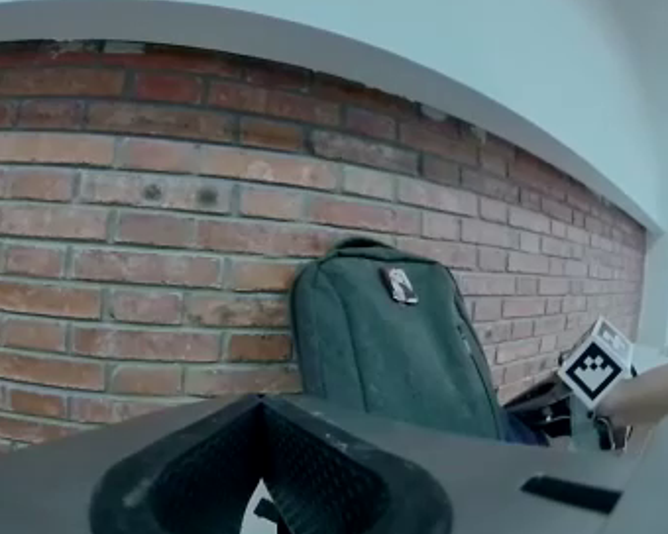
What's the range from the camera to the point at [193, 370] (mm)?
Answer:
408
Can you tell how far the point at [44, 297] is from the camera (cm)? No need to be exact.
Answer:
29
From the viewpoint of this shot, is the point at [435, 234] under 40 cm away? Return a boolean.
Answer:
False
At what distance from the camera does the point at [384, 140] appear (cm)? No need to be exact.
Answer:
55
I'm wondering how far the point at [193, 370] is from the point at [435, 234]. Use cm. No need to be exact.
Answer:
52
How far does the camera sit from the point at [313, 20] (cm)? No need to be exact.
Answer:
32
